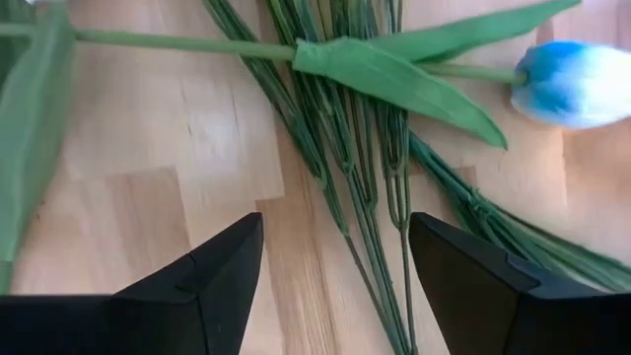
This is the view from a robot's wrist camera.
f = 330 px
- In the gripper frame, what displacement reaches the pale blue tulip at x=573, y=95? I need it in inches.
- 3.4 inches to the right, then 1.7 inches up, then 1.2 inches forward
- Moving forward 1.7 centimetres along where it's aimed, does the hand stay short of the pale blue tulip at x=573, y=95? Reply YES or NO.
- YES
